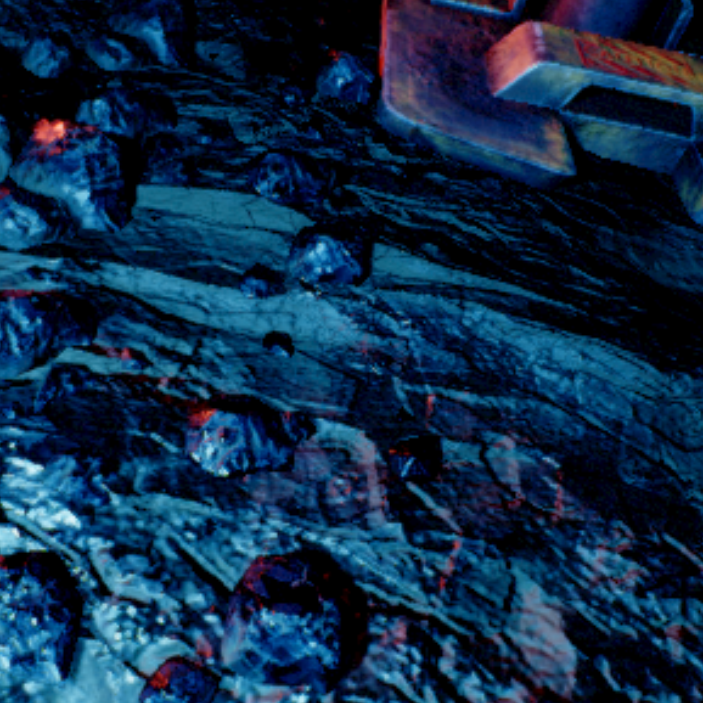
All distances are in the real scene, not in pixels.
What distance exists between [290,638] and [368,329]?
86cm

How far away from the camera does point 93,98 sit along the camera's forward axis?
7.24 ft

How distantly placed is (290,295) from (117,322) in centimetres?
43

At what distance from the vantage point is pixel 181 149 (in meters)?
2.28

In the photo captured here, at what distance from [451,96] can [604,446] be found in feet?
4.33

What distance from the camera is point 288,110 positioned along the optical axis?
8.24 feet

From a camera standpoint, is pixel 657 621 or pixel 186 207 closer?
pixel 657 621

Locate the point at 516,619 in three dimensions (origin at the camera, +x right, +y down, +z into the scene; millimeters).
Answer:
(310, 507, 1490)

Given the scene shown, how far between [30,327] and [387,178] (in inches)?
47.2

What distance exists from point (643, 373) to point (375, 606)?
39.0 inches

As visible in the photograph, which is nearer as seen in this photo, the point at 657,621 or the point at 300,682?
the point at 300,682

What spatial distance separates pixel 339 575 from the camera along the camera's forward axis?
58.1 inches

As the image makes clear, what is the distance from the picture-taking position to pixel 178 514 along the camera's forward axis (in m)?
1.50

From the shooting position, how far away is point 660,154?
2.79 meters

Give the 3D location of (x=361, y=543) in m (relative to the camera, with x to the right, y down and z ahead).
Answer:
(0.02, 0.38, 1.53)

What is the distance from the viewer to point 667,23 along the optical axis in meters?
3.23

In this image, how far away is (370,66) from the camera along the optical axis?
2590mm

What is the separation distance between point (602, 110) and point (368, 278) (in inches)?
49.5

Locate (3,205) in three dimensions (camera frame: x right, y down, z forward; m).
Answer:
(-0.85, -0.36, 1.87)

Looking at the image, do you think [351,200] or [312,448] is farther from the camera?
[351,200]

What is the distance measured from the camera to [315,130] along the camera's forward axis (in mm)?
2435

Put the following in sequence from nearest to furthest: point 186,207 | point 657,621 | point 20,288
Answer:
point 657,621 < point 20,288 < point 186,207

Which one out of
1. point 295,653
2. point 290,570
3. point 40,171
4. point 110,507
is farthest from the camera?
point 40,171
